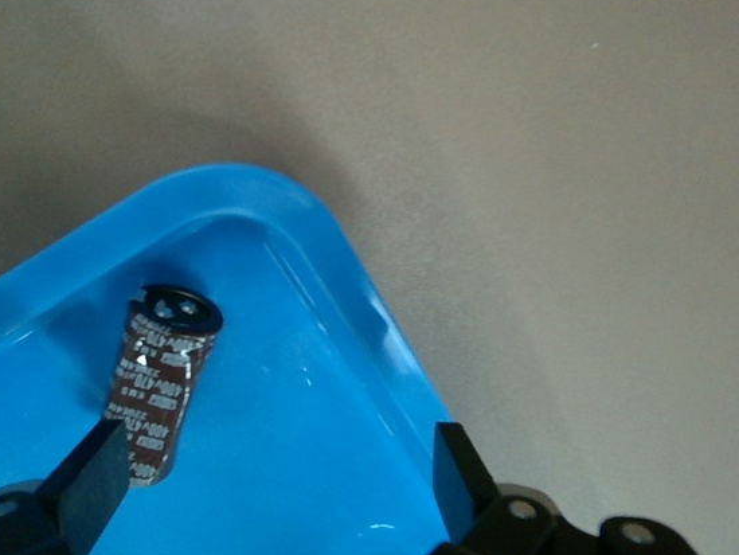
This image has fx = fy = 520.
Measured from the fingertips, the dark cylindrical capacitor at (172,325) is 5 centimetres away.
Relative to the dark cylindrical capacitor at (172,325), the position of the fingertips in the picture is lower.
